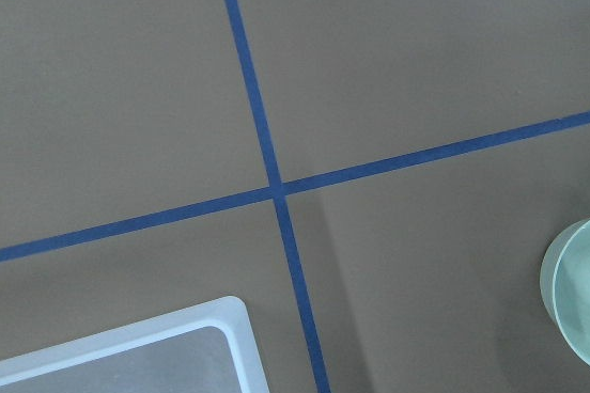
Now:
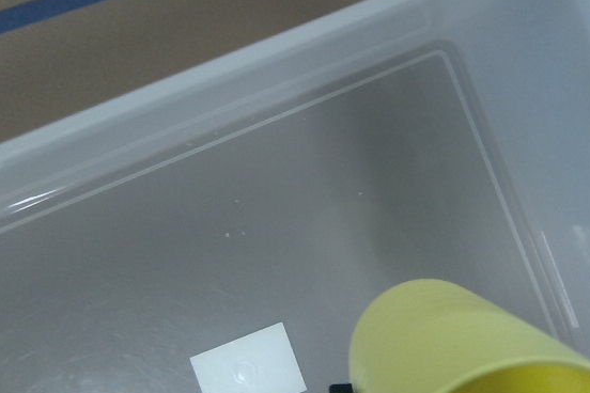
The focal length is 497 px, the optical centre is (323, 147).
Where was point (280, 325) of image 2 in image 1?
out of view
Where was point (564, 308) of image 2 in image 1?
out of view
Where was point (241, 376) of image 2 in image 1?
out of view
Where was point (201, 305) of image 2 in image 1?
out of view
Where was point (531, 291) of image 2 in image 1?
out of view
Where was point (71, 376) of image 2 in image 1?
out of view
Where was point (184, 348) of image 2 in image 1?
out of view
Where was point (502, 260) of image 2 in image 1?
out of view
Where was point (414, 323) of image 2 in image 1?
out of view
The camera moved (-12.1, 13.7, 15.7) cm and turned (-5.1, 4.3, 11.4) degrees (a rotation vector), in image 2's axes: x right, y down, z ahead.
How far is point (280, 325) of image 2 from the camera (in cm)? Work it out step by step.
In image 1: out of view, so can't triangulate
Estimated depth ≈ 23.2 cm
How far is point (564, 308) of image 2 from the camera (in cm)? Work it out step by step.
In image 1: out of view, so can't triangulate
Estimated depth ≈ 24.7 cm
